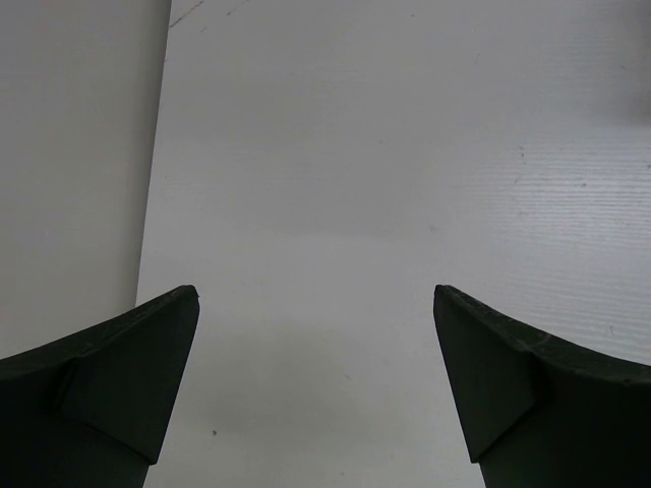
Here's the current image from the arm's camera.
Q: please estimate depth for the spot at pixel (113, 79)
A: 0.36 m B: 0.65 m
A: A
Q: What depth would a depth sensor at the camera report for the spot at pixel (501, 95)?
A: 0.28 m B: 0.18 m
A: A
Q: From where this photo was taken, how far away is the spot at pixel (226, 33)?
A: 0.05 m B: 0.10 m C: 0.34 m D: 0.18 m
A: C
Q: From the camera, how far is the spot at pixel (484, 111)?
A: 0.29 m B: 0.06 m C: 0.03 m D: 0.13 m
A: A
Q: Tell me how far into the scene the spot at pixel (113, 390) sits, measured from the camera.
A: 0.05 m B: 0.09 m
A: B
